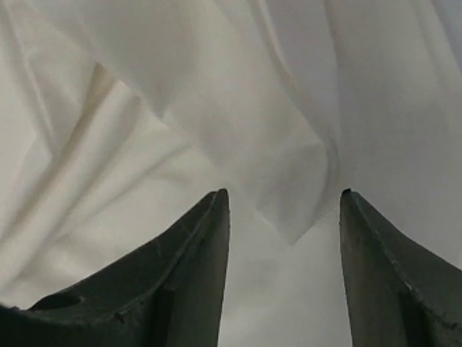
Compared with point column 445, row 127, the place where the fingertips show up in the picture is lower.
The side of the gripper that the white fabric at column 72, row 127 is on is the left.
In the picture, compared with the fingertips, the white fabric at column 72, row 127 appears higher.
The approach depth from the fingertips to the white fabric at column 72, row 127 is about 0.06 meters.
